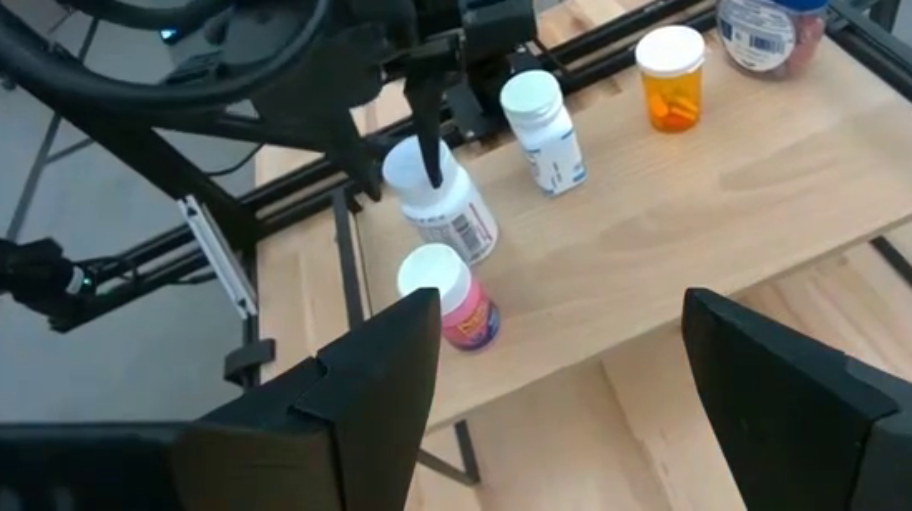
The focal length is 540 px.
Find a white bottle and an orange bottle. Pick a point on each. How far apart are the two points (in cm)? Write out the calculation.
White bottle: pixel (530, 95), depth ≈ 35.1 cm
Orange bottle: pixel (671, 48), depth ≈ 36.5 cm
Gap across the image ≈ 10.3 cm
Depth gap = 36.5 - 35.1 = 1.4 cm
Straight-line distance = sqrt(gap across the image^2 + depth gap^2) = sqrt(10.3^2 + 1.4^2) = 10.4 cm
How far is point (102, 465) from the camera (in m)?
0.035
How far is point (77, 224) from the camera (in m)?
2.163
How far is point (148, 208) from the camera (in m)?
2.092
